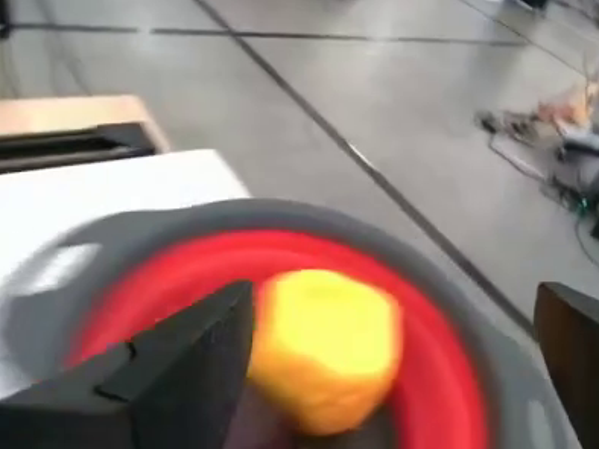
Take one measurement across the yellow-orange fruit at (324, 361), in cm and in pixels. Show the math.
Real size ≈ 7.4 cm
Edge pixels: (314, 436), (337, 273)
Size in the image = √((337 - 314)² + (436 - 273)²) = 165 px
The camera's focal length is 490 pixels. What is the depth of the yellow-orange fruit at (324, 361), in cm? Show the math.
Depth = focal length × real size / size in the image = 490 × 7.4 / 165 = 22.0 cm
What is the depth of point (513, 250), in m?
2.178
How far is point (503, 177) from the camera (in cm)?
267.9
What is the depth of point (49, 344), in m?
0.177
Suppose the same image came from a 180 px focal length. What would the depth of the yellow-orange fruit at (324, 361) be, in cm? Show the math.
Depth = focal length × real size / size in the image = 180 × 7.4 / 165 = 8.1 cm
